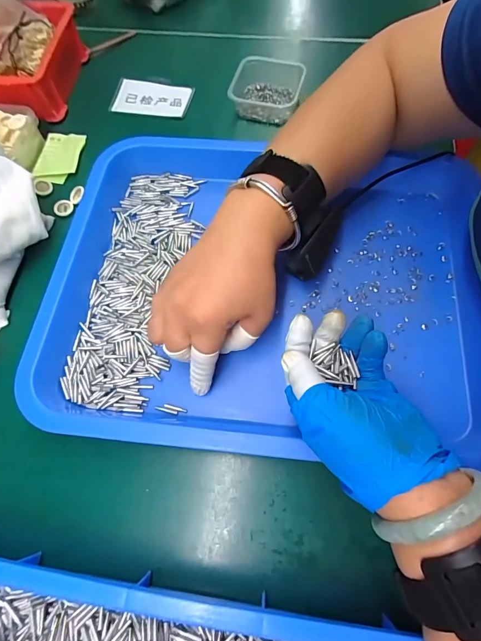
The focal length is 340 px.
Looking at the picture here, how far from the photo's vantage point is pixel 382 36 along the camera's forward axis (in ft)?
0.907

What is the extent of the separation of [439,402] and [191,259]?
229 millimetres

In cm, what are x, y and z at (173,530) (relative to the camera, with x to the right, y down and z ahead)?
(-4.8, 15.5, 25.4)

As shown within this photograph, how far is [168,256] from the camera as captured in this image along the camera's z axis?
1.129 ft

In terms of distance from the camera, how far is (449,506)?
16.1 centimetres

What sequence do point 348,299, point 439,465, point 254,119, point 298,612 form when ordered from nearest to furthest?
point 439,465
point 298,612
point 348,299
point 254,119

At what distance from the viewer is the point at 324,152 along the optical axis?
0.879ft

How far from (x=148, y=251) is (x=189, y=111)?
20.8 cm

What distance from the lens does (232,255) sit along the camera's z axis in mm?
243

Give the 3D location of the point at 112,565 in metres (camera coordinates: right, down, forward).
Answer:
(-0.089, 0.173, 0.246)

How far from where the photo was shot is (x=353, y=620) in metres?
0.219

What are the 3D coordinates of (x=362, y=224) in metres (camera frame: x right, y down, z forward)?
(0.124, -0.096, 0.341)

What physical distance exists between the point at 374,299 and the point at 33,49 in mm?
485

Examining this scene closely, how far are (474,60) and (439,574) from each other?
30.5cm

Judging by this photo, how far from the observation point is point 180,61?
1.743 ft

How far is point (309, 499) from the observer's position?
25.3cm

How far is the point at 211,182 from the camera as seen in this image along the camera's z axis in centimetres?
38.5

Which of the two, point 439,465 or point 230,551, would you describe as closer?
point 439,465

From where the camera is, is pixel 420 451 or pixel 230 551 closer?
pixel 420 451

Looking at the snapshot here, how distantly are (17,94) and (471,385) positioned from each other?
1.832 feet

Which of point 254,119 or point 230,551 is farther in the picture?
point 254,119

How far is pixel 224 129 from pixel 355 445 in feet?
1.320

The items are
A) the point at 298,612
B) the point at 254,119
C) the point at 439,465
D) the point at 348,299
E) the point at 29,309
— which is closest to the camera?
the point at 439,465
